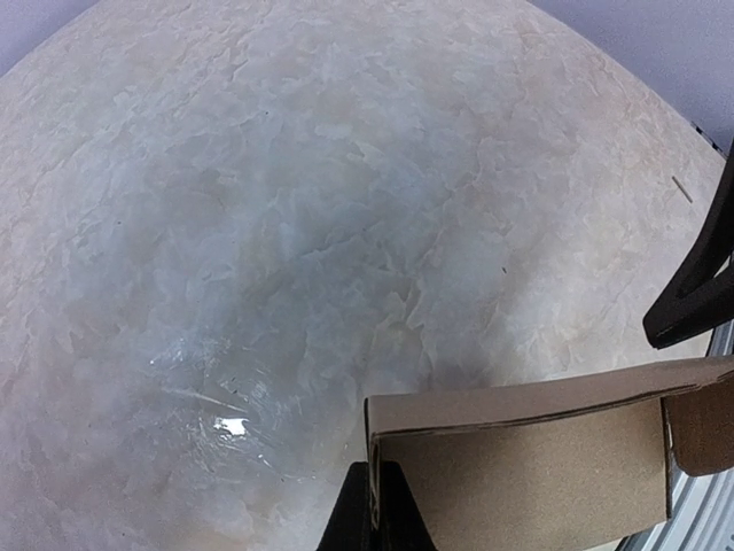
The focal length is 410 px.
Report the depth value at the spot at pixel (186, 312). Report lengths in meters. 0.221 m.
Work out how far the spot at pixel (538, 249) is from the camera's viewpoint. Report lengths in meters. 0.255 m.
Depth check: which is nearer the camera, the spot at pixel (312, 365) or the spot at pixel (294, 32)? The spot at pixel (312, 365).
